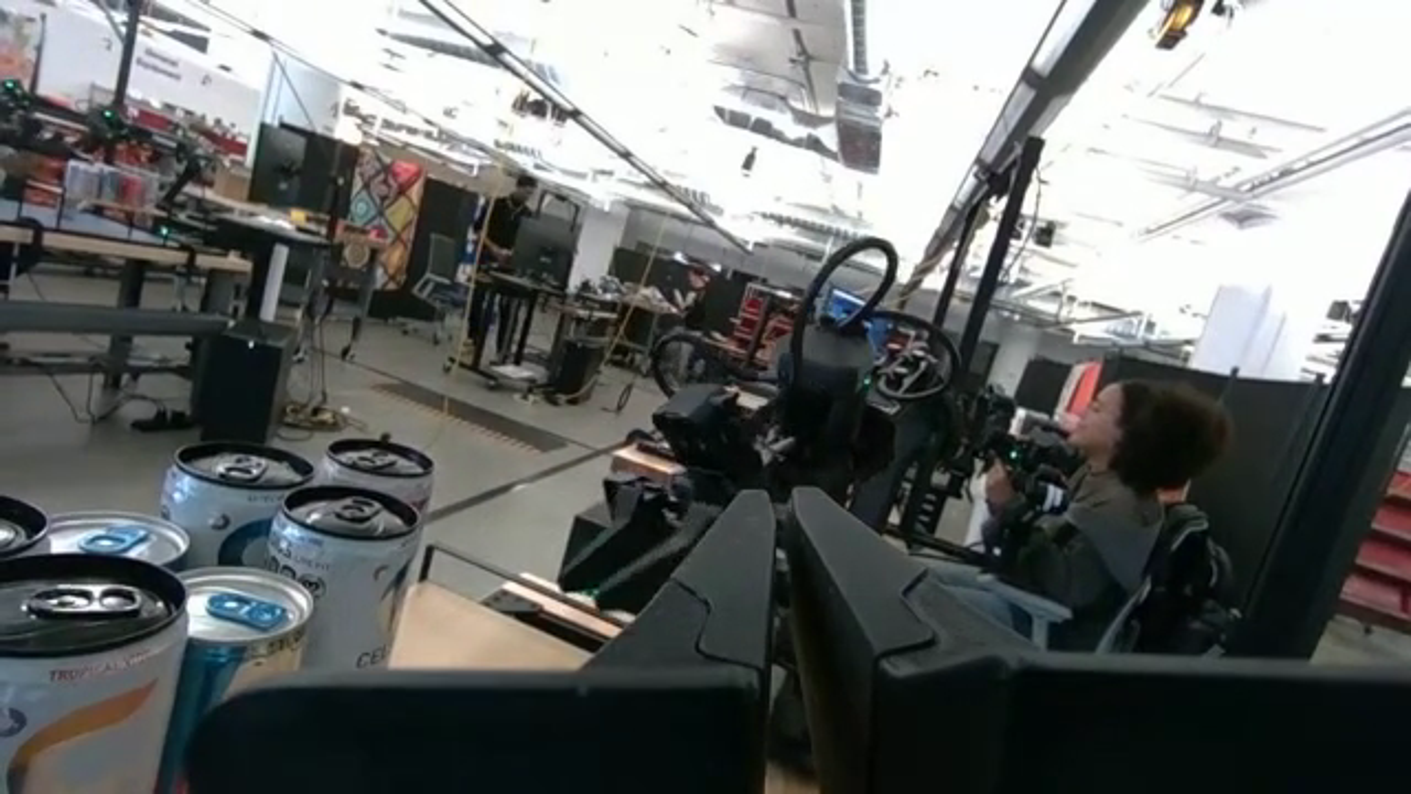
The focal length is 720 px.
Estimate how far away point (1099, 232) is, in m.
4.763
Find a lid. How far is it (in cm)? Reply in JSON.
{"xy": [84, 603], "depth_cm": 19.4}
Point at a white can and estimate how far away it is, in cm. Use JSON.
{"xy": [375, 464], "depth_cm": 36.7}
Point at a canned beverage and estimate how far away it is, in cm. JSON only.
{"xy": [345, 532], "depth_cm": 28.2}
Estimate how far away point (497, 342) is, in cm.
564.1
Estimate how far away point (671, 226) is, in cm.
548.8
